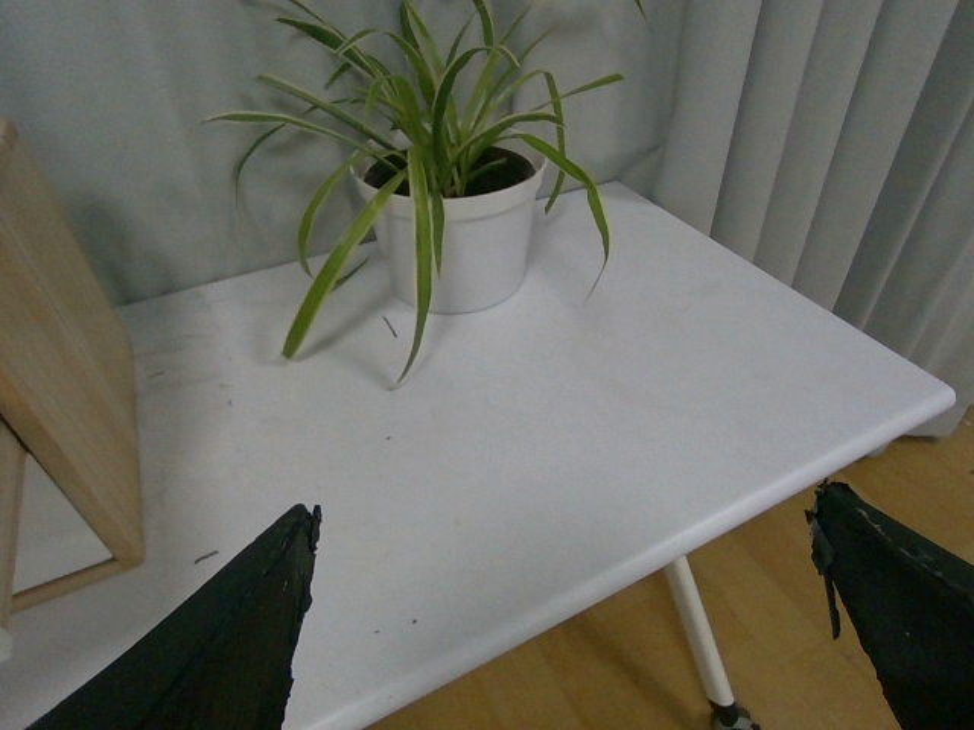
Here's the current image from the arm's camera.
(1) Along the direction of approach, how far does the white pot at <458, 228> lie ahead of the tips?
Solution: Roughly 0.433 meters ahead of the tips.
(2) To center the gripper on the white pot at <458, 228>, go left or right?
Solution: Left, that's it.
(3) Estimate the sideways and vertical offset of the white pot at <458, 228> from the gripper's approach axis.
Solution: Shift 0.034 meters left and 0.083 meters down.
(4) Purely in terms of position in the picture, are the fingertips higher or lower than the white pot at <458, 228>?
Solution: The fingertips are lower in the picture.
